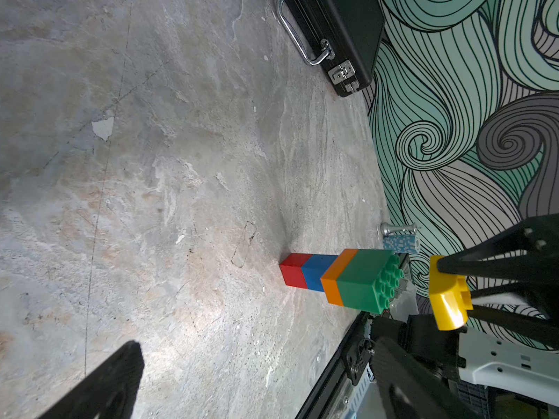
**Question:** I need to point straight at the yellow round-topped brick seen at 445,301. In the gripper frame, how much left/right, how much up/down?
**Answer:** right by 151 mm and down by 55 mm

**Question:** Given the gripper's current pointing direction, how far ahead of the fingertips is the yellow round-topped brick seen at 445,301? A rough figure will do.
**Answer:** around 76 mm

